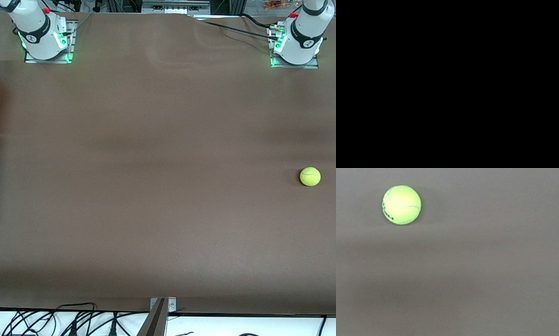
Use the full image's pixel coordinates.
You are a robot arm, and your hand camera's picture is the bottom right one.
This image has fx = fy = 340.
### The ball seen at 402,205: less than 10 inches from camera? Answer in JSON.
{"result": false}

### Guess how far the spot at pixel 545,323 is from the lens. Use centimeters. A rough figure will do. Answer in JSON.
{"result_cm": 68}

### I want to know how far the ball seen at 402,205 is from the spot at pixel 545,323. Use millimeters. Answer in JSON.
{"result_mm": 364}

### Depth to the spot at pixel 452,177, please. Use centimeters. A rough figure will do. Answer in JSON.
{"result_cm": 58}

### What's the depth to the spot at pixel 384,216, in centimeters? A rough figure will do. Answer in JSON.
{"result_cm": 59}

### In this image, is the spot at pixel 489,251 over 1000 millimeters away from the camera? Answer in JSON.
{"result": false}

